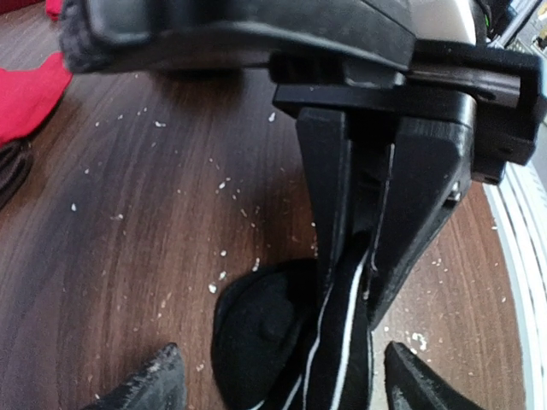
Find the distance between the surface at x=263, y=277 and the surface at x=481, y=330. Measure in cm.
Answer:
13.5
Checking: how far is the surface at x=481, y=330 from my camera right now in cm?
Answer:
13.3
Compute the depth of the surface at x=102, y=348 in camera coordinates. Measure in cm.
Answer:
8.9
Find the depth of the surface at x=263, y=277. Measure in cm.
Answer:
11.4
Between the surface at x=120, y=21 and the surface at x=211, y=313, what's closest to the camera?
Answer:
surface at x=120, y=21
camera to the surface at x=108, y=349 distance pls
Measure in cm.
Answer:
9.0
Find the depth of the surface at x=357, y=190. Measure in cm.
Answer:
9.6
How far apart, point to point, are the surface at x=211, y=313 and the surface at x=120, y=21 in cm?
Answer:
10.6
